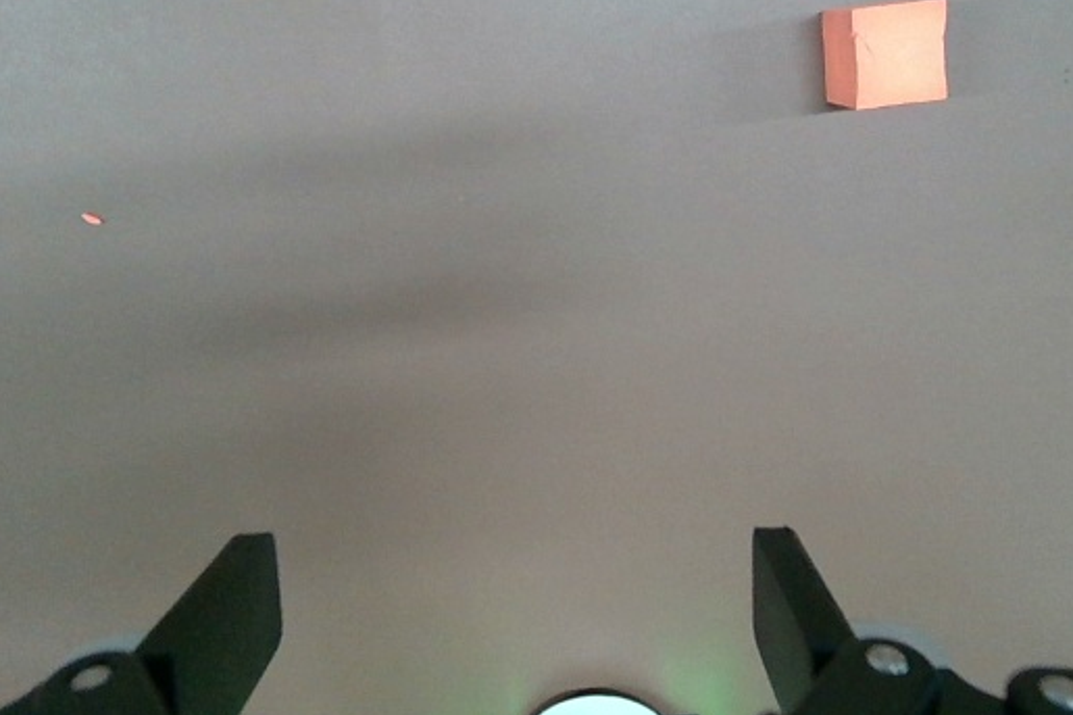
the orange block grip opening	0.07m
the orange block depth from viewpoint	0.49m
